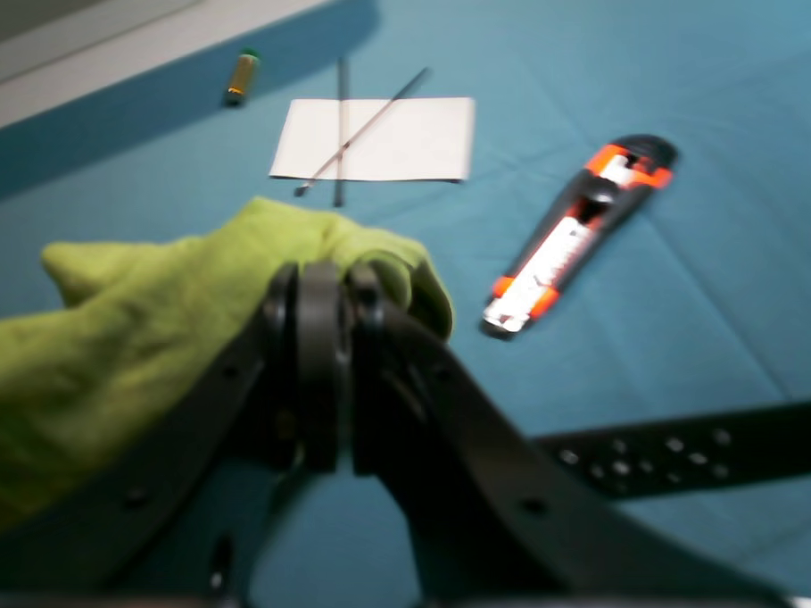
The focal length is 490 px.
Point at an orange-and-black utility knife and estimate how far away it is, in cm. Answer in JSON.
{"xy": [626, 172], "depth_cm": 29.8}
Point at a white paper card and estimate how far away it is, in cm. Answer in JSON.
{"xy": [412, 148], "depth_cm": 35.5}
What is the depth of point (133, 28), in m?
0.47
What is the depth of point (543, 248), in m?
0.29
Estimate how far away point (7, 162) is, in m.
0.41
